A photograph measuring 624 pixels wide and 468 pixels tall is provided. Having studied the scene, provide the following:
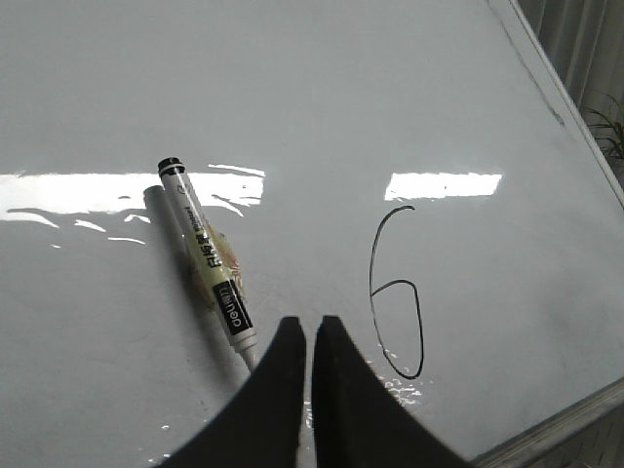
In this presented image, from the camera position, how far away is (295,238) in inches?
12.71

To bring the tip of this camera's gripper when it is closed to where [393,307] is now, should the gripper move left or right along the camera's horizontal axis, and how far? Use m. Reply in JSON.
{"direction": "right", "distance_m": 0.057}

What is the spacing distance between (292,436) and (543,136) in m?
0.566

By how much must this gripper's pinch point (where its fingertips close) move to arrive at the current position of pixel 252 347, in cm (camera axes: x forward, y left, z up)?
(13.8, 3.2, -3.7)

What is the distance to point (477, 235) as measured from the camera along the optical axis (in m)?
0.420

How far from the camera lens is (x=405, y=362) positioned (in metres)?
0.325

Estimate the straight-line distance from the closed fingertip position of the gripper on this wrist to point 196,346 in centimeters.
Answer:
16.1

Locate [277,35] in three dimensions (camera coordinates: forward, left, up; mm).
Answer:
(394, 29, 146)

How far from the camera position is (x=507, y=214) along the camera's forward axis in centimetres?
45.5

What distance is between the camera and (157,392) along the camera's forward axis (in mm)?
241

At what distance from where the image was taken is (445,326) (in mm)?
356

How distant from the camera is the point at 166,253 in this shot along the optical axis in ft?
0.897

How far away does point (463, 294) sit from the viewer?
38.0 cm

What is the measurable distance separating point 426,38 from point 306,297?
0.339 metres

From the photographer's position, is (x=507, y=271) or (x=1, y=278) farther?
(x=507, y=271)

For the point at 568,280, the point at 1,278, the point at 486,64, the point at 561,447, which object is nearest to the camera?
the point at 1,278

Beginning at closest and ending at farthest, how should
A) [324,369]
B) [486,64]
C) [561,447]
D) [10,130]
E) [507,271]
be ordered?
[324,369]
[10,130]
[561,447]
[507,271]
[486,64]

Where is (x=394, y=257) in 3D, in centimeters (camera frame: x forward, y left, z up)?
(36.0, -6.1, -3.3)

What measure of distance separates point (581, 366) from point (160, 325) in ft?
1.172

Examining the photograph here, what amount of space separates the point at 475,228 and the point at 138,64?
0.298 meters

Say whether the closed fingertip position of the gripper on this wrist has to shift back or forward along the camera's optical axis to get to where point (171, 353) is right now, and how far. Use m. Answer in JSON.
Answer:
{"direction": "forward", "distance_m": 0.135}

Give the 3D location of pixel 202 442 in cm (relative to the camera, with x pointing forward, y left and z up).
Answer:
(6.6, 1.5, -3.1)

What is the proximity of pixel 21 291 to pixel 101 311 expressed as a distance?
0.121 ft

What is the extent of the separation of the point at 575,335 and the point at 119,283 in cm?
38.4

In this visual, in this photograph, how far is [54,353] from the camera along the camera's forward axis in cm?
22.6

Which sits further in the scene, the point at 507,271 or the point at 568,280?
the point at 568,280

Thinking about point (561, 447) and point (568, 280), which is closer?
point (561, 447)
